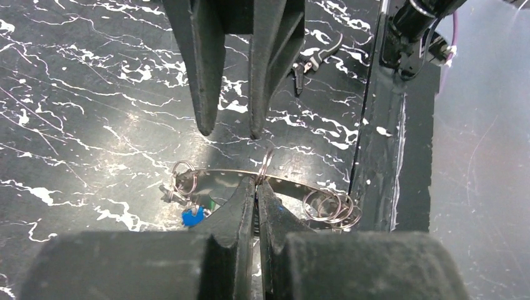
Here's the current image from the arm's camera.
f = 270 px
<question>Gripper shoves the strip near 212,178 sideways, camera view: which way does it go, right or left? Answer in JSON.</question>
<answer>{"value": "left"}</answer>
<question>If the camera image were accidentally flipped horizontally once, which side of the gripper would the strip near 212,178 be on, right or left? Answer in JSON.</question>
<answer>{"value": "right"}</answer>
